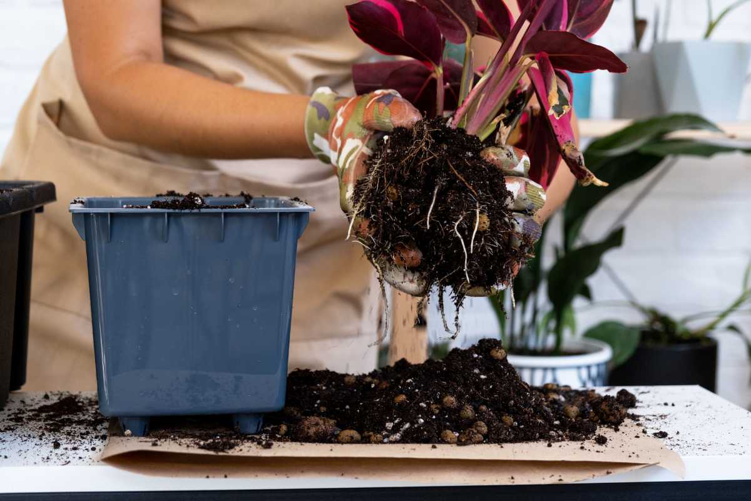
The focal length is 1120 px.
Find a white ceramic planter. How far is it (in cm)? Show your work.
Location: (567, 365)
Edge pixels: (517, 370), (612, 357)
Apparent size = sqrt((612 - 517)**2 + (370 - 357)**2) = 96 px
Real size ~ 10.5 cm
Distance from the camera = focal length * real size / apparent size = 1120 * 10.5 / 96 = 122.5 cm
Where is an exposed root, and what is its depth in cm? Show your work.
Location: (432, 208)
Edge pixels: (387, 142), (495, 286)
Apparent size = sqrt((495 - 387)**2 + (286 - 142)**2) = 180 px
Real size ~ 11.8 cm
Distance from the camera = focal length * real size / apparent size = 1120 * 11.8 / 180 = 73.4 cm
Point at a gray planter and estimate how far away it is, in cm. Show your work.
Location: (637, 87)
Edge pixels: (637, 52), (638, 119)
Apparent size = sqrt((638 - 637)**2 + (119 - 52)**2) = 67 px
Real size ~ 8.5 cm
Distance from the camera = focal length * real size / apparent size = 1120 * 8.5 / 67 = 142.1 cm
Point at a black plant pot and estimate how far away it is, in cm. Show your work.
Location: (669, 365)
Edge pixels: (609, 372), (716, 360)
Apparent size = sqrt((716 - 609)**2 + (372 - 360)**2) = 108 px
Real size ~ 13.9 cm
Distance from the camera = focal length * real size / apparent size = 1120 * 13.9 / 108 = 144.1 cm
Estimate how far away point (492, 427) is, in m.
0.74
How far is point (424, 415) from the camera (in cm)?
74.7
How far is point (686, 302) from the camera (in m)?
1.59
